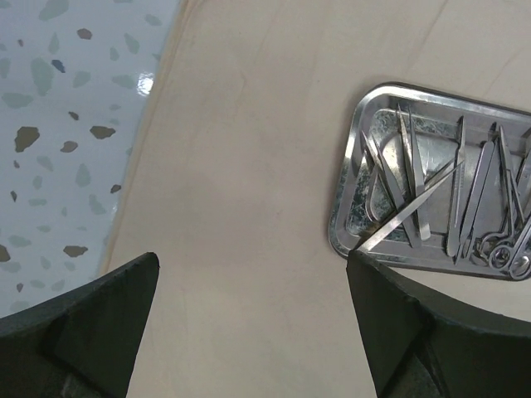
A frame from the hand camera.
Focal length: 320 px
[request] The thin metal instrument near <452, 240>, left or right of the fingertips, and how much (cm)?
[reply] 19.2 centimeters to the right
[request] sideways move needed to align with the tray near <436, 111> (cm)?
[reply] 15.9 centimeters to the right
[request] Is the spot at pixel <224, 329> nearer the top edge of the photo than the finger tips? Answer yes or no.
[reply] no
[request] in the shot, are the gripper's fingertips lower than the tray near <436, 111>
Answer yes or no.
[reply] yes
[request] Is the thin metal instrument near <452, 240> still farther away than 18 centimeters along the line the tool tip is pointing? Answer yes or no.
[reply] no
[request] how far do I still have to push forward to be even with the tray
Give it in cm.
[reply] 17.3 centimeters
